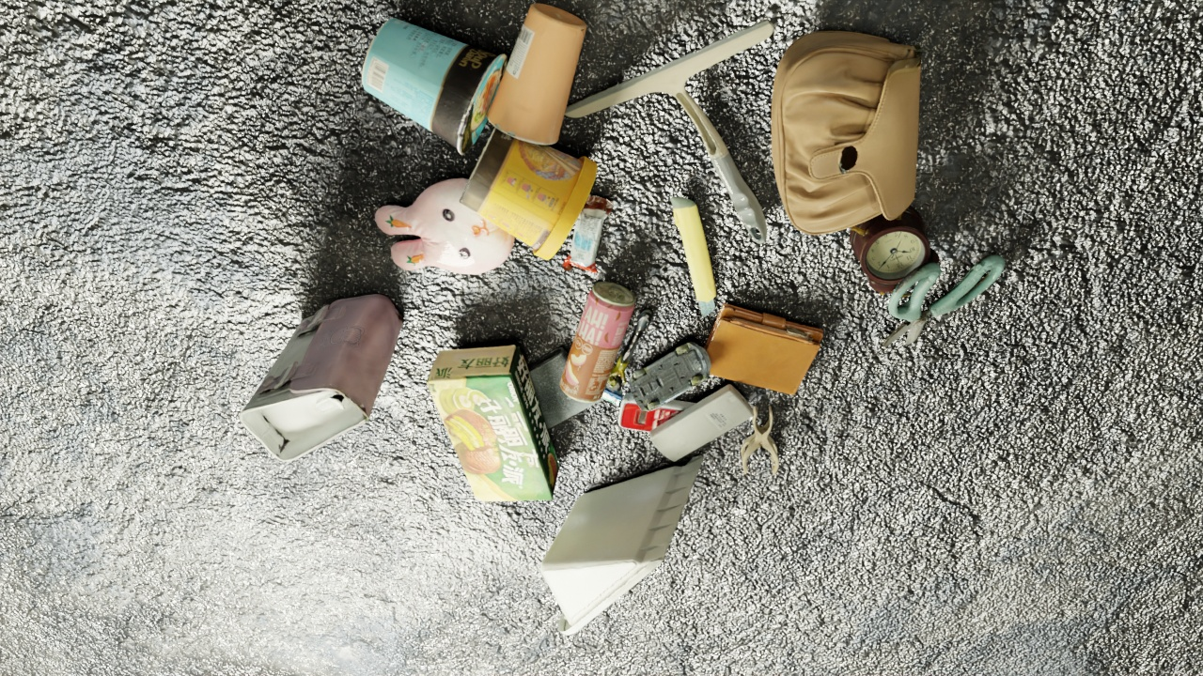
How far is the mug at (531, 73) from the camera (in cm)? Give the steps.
Opposite edges: (565, 10), (518, 139)
True size ≈ 14.0 cm
Apparent size = √((565 - 518)² + (139 - 10)²) = 137 px
Focal length ≈ 860 px
Distance = focal length × true size / apparent size = 860 × 14.0 / 137 = 87.9 cm
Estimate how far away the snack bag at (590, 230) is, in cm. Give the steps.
Opposite edges: (597, 195), (579, 269)
True size ≈ 8.8 cm
Apparent size = √((597 - 579)² + (269 - 195)²) = 76 px
Distance = focal length × true size / apparent size = 860 × 8.8 / 76 = 99.6 cm
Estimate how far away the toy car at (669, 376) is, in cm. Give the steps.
Opposite edges: (632, 397), (707, 354)
True size ≈ 11.1 cm
Apparent size = √((707 - 632)² + (397 - 354)²) = 86 px
Distance = focal length × true size / apparent size = 860 × 11.1 / 86 = 111.0 cm
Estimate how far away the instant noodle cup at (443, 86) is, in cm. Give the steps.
Opposite edges: (363, 64), (489, 106)
True size ≈ 13.5 cm
Apparent size = √((489 - 363)² + (106 - 64)²) = 133 px
Distance = focal length × true size / apparent size = 860 × 13.5 / 133 = 87.3 cm
